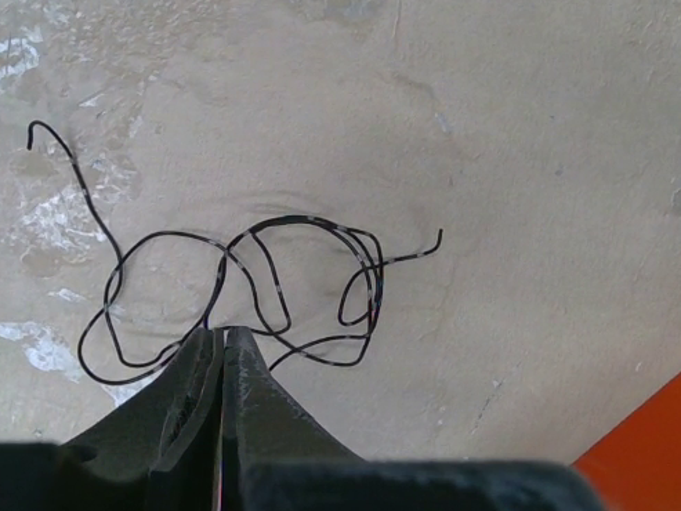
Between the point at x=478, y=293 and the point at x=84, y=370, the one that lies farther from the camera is the point at x=478, y=293.
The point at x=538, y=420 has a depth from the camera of 0.265 metres.
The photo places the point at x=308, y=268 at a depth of 0.237 metres.
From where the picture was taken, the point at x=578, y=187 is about 0.259 metres away.
